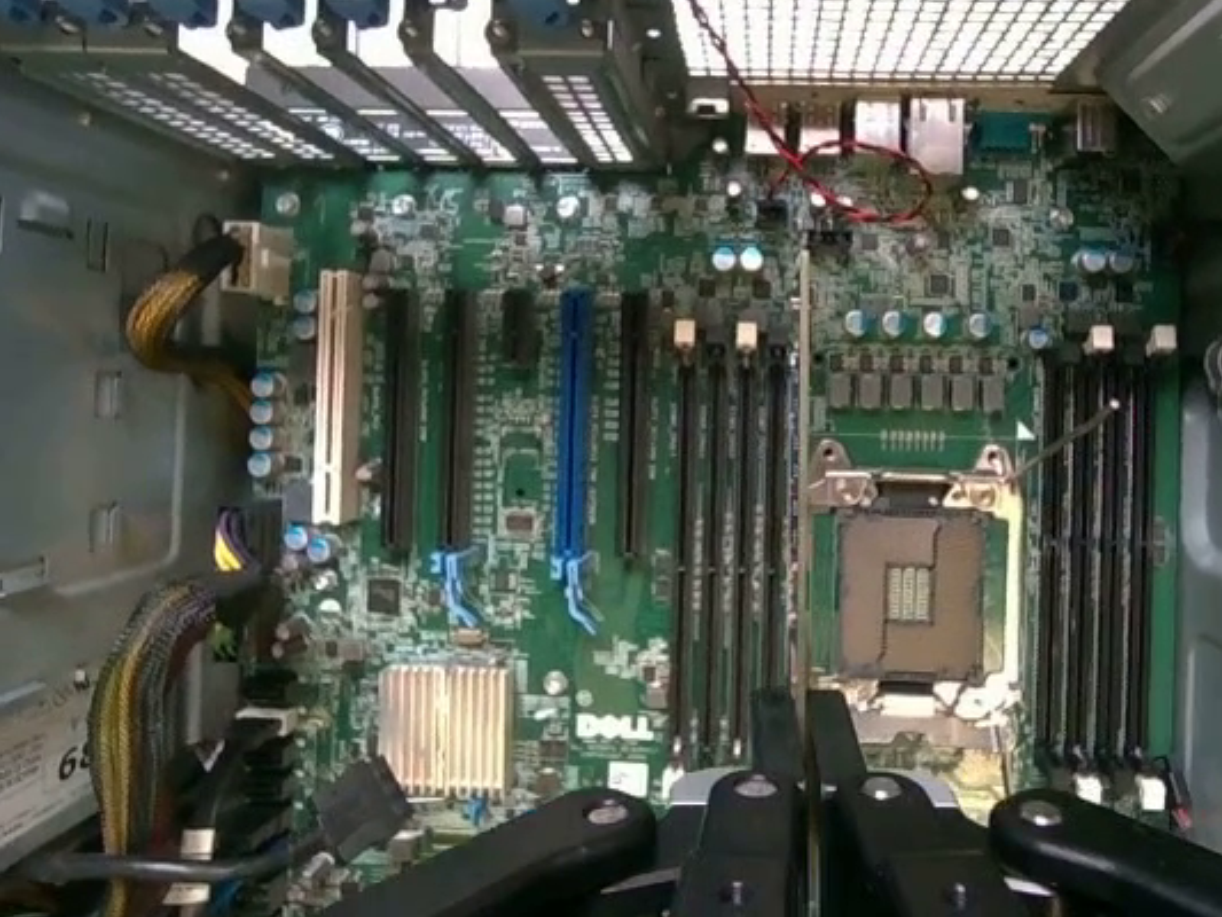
Question: What width must the gripper clear to close on the square CPU socket, in inches? Roughly is fine. Digits only.
Answer: 2

Question: Give me the depth of the square CPU socket. Use inches. Roughly is fine. Digits only.
Answer: 12

